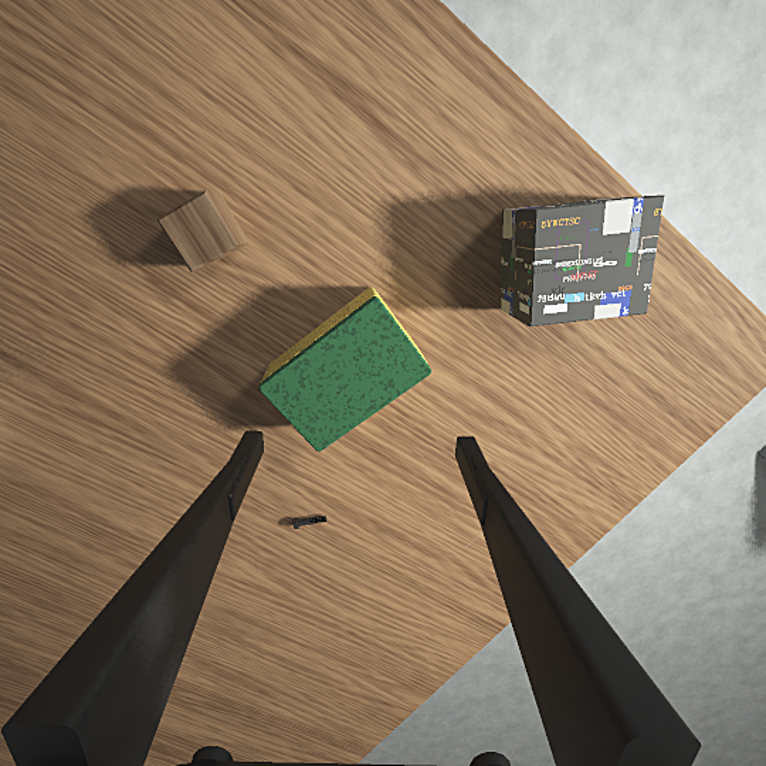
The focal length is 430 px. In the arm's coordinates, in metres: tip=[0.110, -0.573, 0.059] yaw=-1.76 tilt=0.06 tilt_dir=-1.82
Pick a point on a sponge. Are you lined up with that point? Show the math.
Sponge: pixel (343, 370)
Where the gripper would land: (352, 364)
Error right in the picture ≈ -0.005 m
Error up in the picture ≈ -0.004 m
Picture right, in the arm's axes = (cos(yaw), sin(yaw)) = (cos(-1.76), sin(-1.76)) = (-0.188, -0.982)
Picture up, in the arm's axes = (-sin(yaw), cos(yaw)) = (0.982, -0.188)
Move = error right · picture right + error up · picture up = -0.005 · (-0.188, -0.982) + (-0.004) · (0.982, -0.188) = (-0.003, 0.006) m
Goal = tip + move = (0.110, -0.573) + (-0.003, 0.006) = (0.107, -0.567) m
Length of the move = √((-0.003)² + 0.006²) = 0.007 m
Lined up (within 0.02 m)? 0.007 < 0.02, so yes
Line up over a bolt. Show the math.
Bolt: pixel (308, 521)
Where the gripper would land: (352, 364)
Error right in the picture ≈ -0.031 m
Error up in the picture ≈ -0.140 m
Picture right, in the arm's axes = (cos(yaw), sin(yaw)) = (cos(-1.76), sin(-1.76)) = (-0.188, -0.982)
Picture up, in the arm's axes = (-sin(yaw), cos(yaw)) = (0.982, -0.188)
Move = error right · picture right + error up · picture up = -0.031 · (-0.188, -0.982) + (-0.140) · (0.982, -0.188) = (-0.132, 0.057) m
Goal = tip + move = (0.110, -0.573) + (-0.132, 0.057) = (-0.022, -0.516) m
Length of the move = √((-0.132)² + 0.057²) = 0.144 m
Lined up before moving (within 0.02 m)? 0.144 ≥ 0.02, so no
